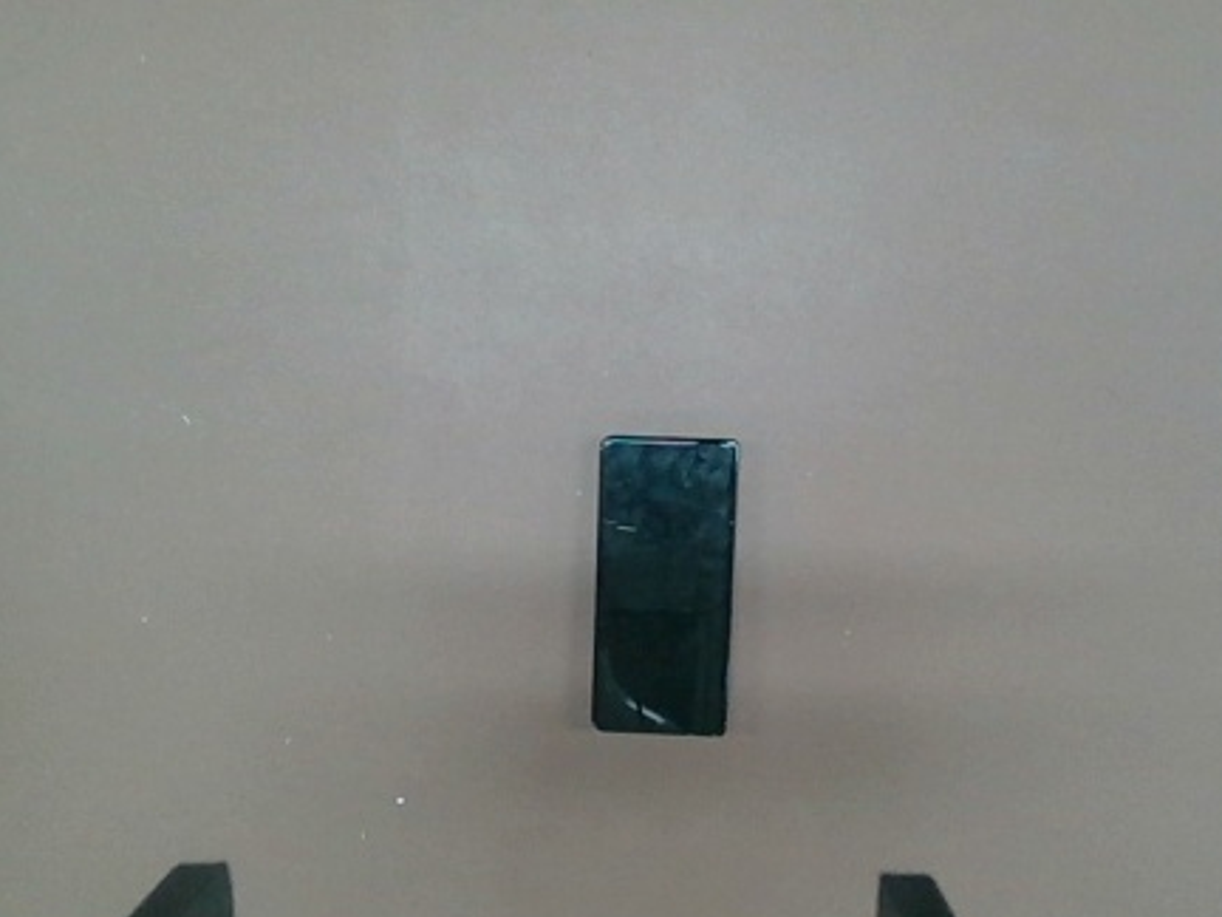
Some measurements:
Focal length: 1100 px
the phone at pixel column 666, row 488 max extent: 15.5 centimeters
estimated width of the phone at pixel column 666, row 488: 7.0 centimeters
